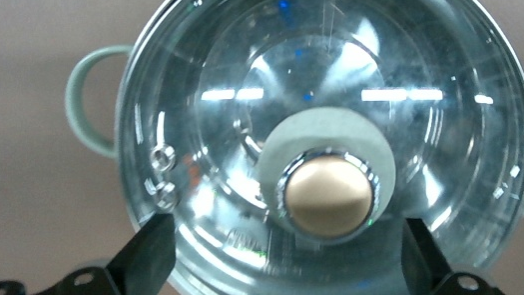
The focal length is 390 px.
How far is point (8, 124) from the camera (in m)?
0.352
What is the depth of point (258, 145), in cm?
26.2
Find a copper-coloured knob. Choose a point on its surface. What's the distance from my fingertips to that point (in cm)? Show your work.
Where the fingertips would meet: pixel (289, 237), depth ≈ 16.4 cm
Copper-coloured knob: pixel (328, 192), depth ≈ 17.2 cm
Forward = object depth − fingertip depth = 17.2 − 16.4 = 0.8 cm
Right of the fingertips ≈ 1.7 cm
Down from the fingertips ≈ -1.7 cm
Distance = √(forward² + right² + down²) = √(0.8² + 1.7² + (-1.7)²) = 2.5 cm
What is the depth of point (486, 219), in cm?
23.5
